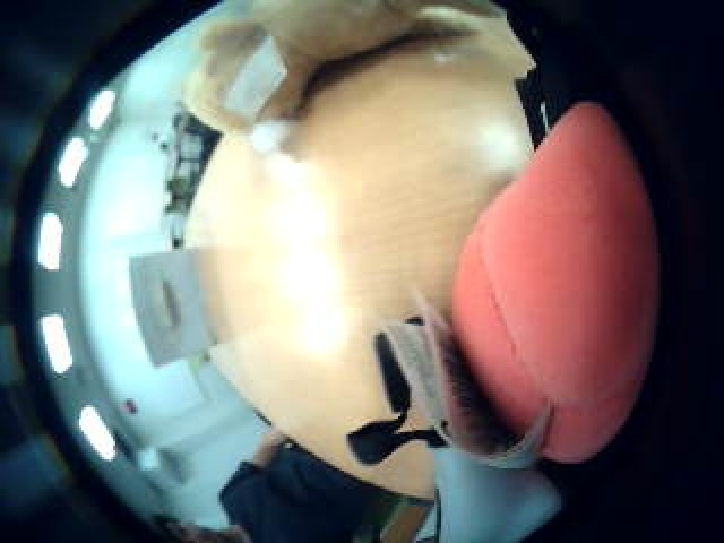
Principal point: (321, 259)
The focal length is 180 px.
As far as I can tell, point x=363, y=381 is 0.100m from the camera.
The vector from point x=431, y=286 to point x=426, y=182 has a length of 0.047m.
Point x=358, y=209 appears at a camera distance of 0.091m.
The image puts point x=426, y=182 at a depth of 0.067m.
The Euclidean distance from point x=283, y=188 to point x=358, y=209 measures 0.065m.
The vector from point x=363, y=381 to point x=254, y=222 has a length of 0.157m.
